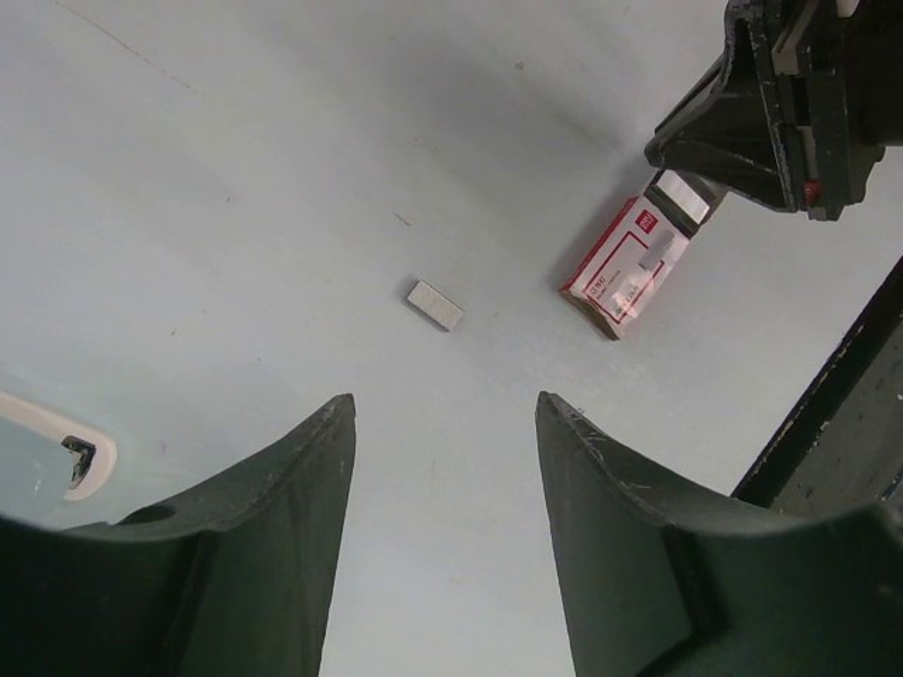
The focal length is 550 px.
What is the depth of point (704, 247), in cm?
31.5
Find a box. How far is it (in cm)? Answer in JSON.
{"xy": [644, 243], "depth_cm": 29.4}
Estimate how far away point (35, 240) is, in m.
0.233
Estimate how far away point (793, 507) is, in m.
0.314
